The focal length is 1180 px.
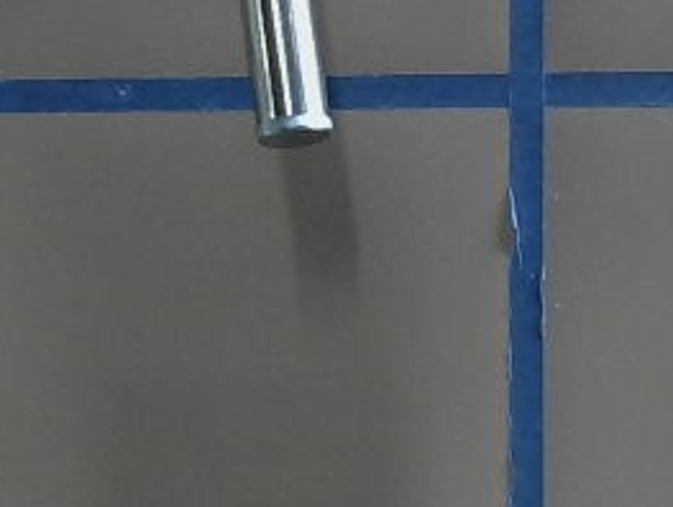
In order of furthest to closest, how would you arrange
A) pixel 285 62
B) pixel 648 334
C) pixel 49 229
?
1. pixel 49 229
2. pixel 648 334
3. pixel 285 62

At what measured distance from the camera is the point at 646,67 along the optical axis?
330 mm

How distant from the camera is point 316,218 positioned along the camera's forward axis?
345mm

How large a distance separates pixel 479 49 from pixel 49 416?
165 mm

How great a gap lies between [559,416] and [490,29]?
11.3 centimetres

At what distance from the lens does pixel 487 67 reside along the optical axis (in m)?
0.337

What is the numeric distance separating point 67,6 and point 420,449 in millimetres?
166

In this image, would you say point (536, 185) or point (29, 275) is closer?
point (536, 185)

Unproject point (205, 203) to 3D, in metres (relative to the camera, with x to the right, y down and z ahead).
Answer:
(-0.038, -0.015, 0.350)

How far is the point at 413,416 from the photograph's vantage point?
0.341 meters

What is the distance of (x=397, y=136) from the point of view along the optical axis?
34.1 cm

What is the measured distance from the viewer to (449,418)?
0.340 metres

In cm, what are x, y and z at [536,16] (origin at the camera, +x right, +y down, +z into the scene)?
(5.7, -6.8, 33.5)

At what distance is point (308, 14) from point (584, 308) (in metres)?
0.115

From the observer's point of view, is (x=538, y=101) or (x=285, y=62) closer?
(x=285, y=62)

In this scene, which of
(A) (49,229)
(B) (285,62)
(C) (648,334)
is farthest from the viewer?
(A) (49,229)

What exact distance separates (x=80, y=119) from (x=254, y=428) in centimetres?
10.4

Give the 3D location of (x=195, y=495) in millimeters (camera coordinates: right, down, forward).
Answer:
(-40, 70, 351)

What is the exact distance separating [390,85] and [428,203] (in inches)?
1.42

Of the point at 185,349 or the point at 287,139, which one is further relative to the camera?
the point at 185,349

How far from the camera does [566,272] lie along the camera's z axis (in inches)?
13.17

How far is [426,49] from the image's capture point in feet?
1.114

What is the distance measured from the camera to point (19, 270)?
35.8 centimetres
